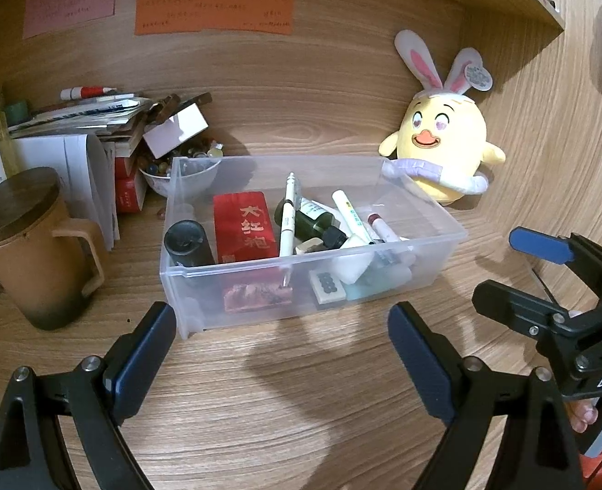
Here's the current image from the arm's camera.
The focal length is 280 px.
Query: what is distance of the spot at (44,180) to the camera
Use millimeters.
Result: about 139 millimeters
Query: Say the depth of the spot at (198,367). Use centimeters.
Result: about 18.5 centimeters
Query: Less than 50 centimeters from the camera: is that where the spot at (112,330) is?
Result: yes
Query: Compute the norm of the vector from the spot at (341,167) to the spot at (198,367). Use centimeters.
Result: about 26.7 centimeters
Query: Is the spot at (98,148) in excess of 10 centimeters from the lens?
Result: yes
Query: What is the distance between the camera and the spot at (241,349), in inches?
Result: about 8.0 inches
